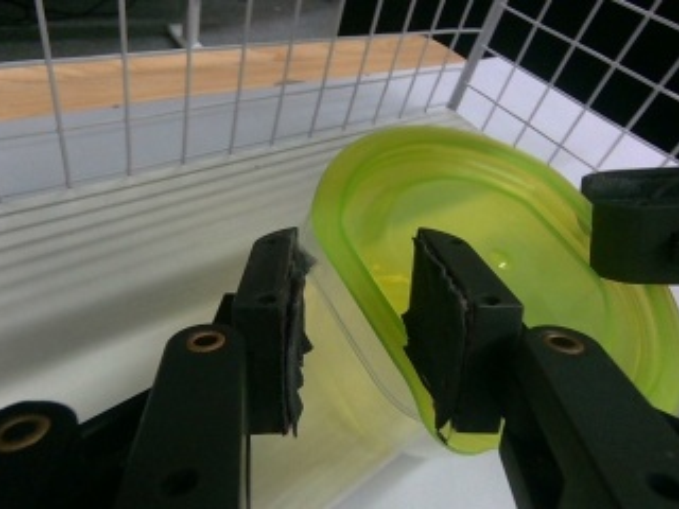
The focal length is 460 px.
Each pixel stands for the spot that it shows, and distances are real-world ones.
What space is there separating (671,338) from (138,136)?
0.225 meters

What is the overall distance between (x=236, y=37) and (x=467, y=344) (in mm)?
1347

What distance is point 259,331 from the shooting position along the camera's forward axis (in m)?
0.064

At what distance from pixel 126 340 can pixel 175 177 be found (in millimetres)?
86

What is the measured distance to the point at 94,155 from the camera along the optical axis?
201 mm

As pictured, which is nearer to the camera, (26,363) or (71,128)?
(26,363)

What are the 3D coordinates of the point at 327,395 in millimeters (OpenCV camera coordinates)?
(-4, 47, 153)

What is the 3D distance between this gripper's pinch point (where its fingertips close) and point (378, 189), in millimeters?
29

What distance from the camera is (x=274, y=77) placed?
367mm

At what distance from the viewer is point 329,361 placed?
16.1cm

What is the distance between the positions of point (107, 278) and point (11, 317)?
0.031 m

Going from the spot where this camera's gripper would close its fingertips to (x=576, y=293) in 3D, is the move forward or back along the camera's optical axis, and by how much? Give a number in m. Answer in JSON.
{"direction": "forward", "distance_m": 0.022}

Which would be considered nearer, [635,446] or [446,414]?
[635,446]

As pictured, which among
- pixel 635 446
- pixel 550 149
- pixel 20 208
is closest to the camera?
pixel 635 446

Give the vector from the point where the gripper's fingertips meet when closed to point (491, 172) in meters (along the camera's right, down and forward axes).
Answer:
(0.044, -0.033, 0.033)

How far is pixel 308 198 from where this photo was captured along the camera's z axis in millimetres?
221

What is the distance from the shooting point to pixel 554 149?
35.8 cm

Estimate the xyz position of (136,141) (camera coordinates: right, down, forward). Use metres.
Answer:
(-0.098, -0.055, 0.218)

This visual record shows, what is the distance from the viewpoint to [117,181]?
0.629 feet

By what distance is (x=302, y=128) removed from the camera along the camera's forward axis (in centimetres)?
26.9

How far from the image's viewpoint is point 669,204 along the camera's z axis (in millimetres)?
122

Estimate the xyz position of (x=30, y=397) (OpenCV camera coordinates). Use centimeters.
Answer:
(-8.8, 4.1, 12.5)

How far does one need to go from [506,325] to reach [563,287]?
8.0cm

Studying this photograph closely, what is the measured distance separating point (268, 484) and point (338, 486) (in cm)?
2.2

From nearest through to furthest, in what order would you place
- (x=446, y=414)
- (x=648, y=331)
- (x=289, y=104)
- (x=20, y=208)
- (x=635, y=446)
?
1. (x=635, y=446)
2. (x=446, y=414)
3. (x=648, y=331)
4. (x=20, y=208)
5. (x=289, y=104)

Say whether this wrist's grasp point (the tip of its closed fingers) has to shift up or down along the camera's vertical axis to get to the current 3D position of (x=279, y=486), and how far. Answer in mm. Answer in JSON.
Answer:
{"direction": "down", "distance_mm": 59}

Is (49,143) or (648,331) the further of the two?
(49,143)
